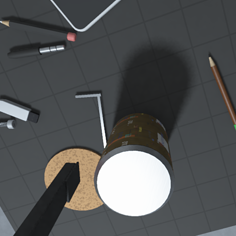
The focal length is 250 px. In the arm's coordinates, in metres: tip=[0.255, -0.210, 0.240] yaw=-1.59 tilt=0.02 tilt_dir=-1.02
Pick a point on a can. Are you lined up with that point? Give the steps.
Can: at (136, 167)
Where the gripper would land: (159, 102)
Gap right in the picture ≈ -0.023 m
Gap up in the picture ≈ -0.032 m
Picture right, in the arm's axes = (cos(yaw), sin(yaw)) = (cos(-1.59), sin(-1.59)) = (-0.019, -1.000)
Picture up, in the arm's axes = (-sin(yaw), cos(yaw)) = (1.000, -0.019)
Move = gap right × picture right + gap up × picture up = -0.023 × (-0.019, -1.000) + (-0.032) × (1.000, -0.019) = (-0.032, 0.024) m
New position = tip + move = (0.255, -0.210) + (-0.032, 0.024) = (0.223, -0.186) m
Length of the move = √((-0.032)² + 0.024²) = 0.040 m
Lined up (within 0.02 m)? 0.040 ≥ 0.02, so no
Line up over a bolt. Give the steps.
Bolt: at (8, 124)
Where the gripper would land: (159, 102)
Gap right in the picture ≈ -0.189 m
Gap up in the picture ≈ -0.028 m
Picture right, in the arm's axes = (cos(yaw), sin(yaw)) = (cos(-1.59), sin(-1.59)) = (-0.019, -1.000)
Picture up, in the arm's axes = (-sin(yaw), cos(yaw)) = (1.000, -0.019)
Move = gap right × picture right + gap up × picture up = -0.189 × (-0.019, -1.000) + (-0.028) × (1.000, -0.019) = (-0.024, 0.190) m
New position = tip + move = (0.255, -0.210) + (-0.024, 0.190) = (0.231, -0.020) m
Length of the move = √((-0.024)² + 0.190²) = 0.192 m
Already lined up (within 0.02 m)? 0.192 ≥ 0.02, so no
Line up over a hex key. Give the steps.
Hex key: at (100, 111)
Where the gripper would land: (159, 102)
Gap right in the picture ≈ -0.074 m
Gap up in the picture ≈ -0.010 m
Picture right, in the arm's axes = (cos(yaw), sin(yaw)) = (cos(-1.59), sin(-1.59)) = (-0.019, -1.000)
Picture up, in the arm's axes = (-sin(yaw), cos(yaw)) = (1.000, -0.019)
Move = gap right × picture right + gap up × picture up = -0.074 × (-0.019, -1.000) + (-0.010) × (1.000, -0.019) = (-0.009, 0.074) m
New position = tip + move = (0.255, -0.210) + (-0.009, 0.074) = (0.246, -0.136) m
Length of the move = √((-0.009)² + 0.074²) = 0.075 m
Already lined up (within 0.02 m)? 0.075 ≥ 0.02, so no
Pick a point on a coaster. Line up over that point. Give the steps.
Coaster: at (87, 169)
Where the gripper would land: (159, 102)
Gap right in the picture ≈ -0.095 m
Gap up in the picture ≈ -0.094 m
Picture right, in the arm's axes = (cos(yaw), sin(yaw)) = (cos(-1.59), sin(-1.59)) = (-0.019, -1.000)
Picture up, in the arm's axes = (-sin(yaw), cos(yaw)) = (1.000, -0.019)
Move = gap right × picture right + gap up × picture up = -0.095 × (-0.019, -1.000) + (-0.094) × (1.000, -0.019) = (-0.092, 0.097) m
New position = tip + move = (0.255, -0.210) + (-0.092, 0.097) = (0.163, -0.113) m
Length of the move = √((-0.092)² + 0.097²) = 0.134 m
Already lined up (within 0.02 m)? 0.134 ≥ 0.02, so no
